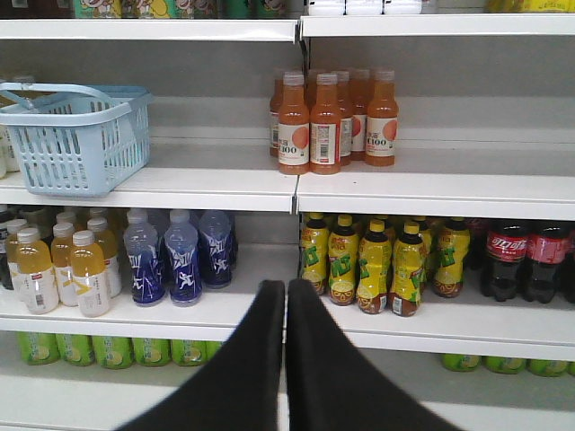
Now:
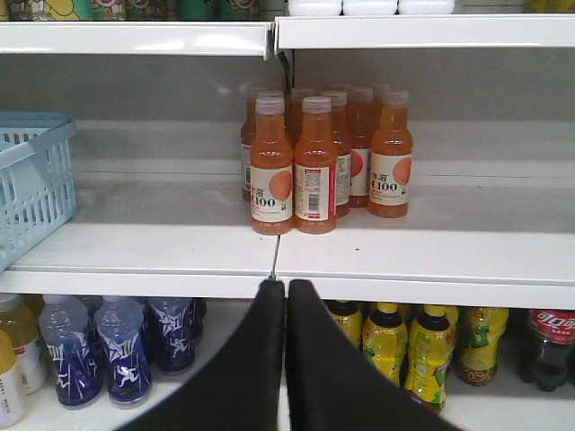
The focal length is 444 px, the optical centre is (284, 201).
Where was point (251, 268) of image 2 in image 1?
[279, 191]
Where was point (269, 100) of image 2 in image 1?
[293, 75]
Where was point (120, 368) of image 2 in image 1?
[181, 274]
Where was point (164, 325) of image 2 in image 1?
[211, 248]
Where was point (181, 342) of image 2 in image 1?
[222, 262]
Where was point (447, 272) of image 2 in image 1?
[417, 194]
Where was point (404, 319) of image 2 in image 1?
[389, 238]
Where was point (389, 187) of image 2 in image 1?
[380, 142]
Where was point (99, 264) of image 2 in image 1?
[174, 188]
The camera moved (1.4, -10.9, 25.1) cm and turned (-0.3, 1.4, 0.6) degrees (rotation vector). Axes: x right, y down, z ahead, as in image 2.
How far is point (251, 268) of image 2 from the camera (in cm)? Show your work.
In image 1: (279, 191)
Lens distortion: small
Corrected for the turn = (279, 191) rotated by (0.3, -1.4, -0.6) degrees = (268, 189)
Disparity in y = 189 - 268 = -79 px
Pixels from centre = 189 - 201 = -12 px
Depth = (focal length * move down - pixels from centre * move ahead) / disparity = (444 * (-10.9) - (-12) * 25.1) / (-79) = (-4839.6 - (-301.2)) / (-79) = -4538.4 / (-79) = 57.4 cm
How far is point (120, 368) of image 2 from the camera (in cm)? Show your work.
In image 1: (181, 274)
Lens distortion: small
Corrected for the turn = (181, 274) rotated by (0.3, -1.4, -0.6) degrees = (170, 273)
Disparity in y = 273 - 368 = -95 px
Pixels from centre = 273 - 201 = 72 px
Depth = (focal length * move down - pixels from centre * move ahead) / disparity = (444 * (-10.9) - 72 * 25.1) / (-95) = (-4839.6 - 1807.2) / (-95) = -6646.8 / (-95) = 70.0 cm
